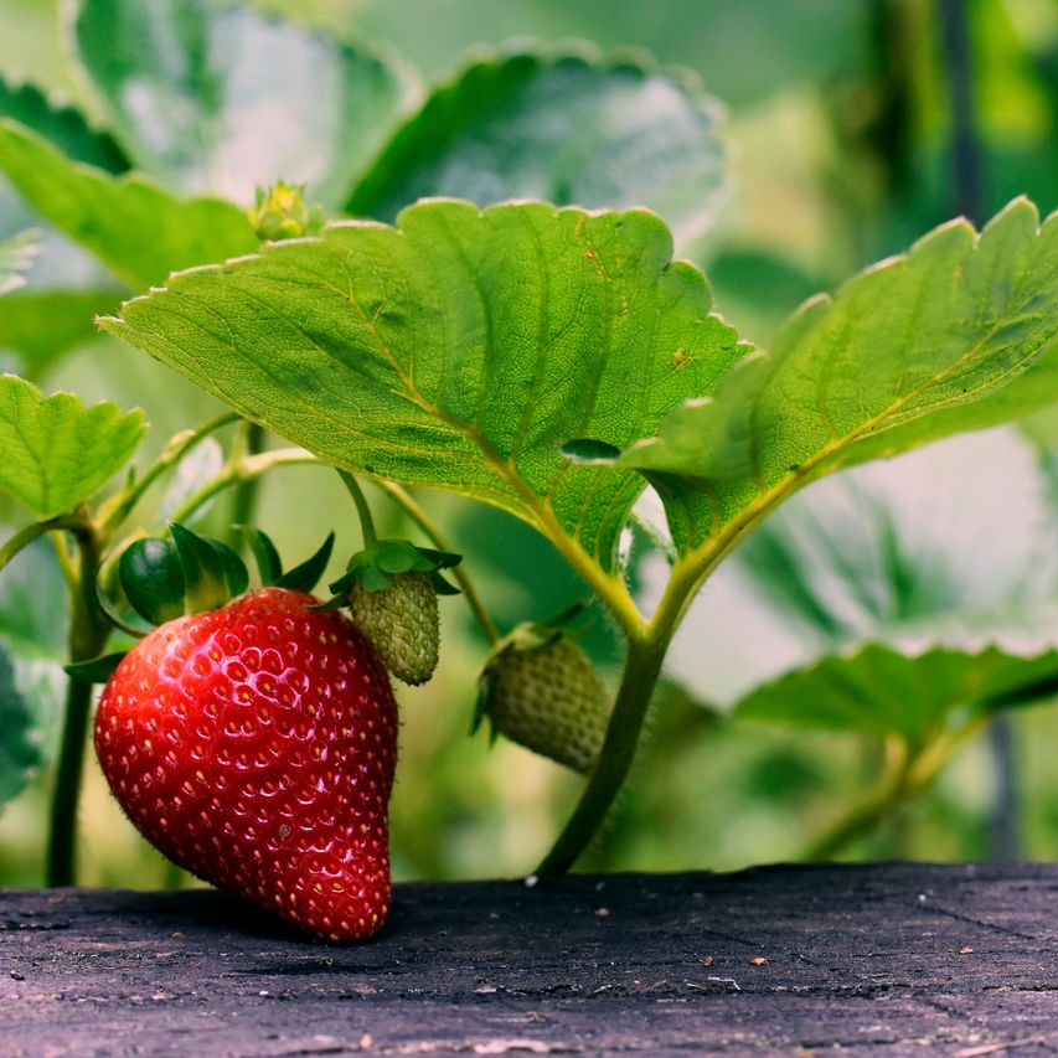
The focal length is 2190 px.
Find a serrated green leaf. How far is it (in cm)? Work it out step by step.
Position in the image: (459, 349)
Edges: (107, 324), (726, 367)
Apparent size = sqrt((726 - 107)^2 + (367 - 324)^2) = 620 px
Actual size ≈ 5.8 cm
Distance = focal length * actual size / apparent size = 2190 * 5.8 / 620 = 20.5 cm
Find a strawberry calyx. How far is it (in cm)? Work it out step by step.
Position in the image: (196, 582)
Edges: (66, 667), (333, 533)
Apparent size = sqrt((333 - 66)^2 + (667 - 533)^2) = 299 px
Actual size ≈ 3.2 cm
Distance = focal length * actual size / apparent size = 2190 * 3.2 / 299 = 23.4 cm
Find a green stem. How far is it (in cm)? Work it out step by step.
Position in the image: (77, 713)
Edges: (55, 886), (92, 530)
Apparent size = sqrt((92 - 55)^2 + (886 - 530)^2) = 358 px
Actual size ≈ 4.2 cm
Distance = focal length * actual size / apparent size = 2190 * 4.2 / 358 = 25.7 cm
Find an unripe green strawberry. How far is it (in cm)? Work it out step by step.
Position in the image: (546, 696)
Edges: (502, 640), (594, 764)
Apparent size = sqrt((594 - 502)^2 + (764 - 640)^2) = 154 px
Actual size ≈ 1.8 cm
Distance = focal length * actual size / apparent size = 2190 * 1.8 / 154 = 25.6 cm
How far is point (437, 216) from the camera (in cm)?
19.6
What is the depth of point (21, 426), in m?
0.219
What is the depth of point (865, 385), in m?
0.206
